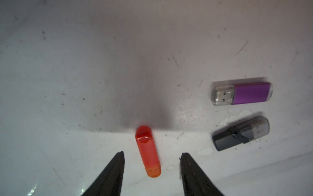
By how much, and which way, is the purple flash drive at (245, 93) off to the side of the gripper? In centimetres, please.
Right 8.0 cm
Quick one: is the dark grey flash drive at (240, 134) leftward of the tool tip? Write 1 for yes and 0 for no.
0
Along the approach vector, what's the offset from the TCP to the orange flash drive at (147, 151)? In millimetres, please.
16 mm
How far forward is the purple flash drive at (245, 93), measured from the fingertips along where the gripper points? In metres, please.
0.024 m
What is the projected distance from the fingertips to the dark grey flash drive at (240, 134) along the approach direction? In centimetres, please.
1.9 cm
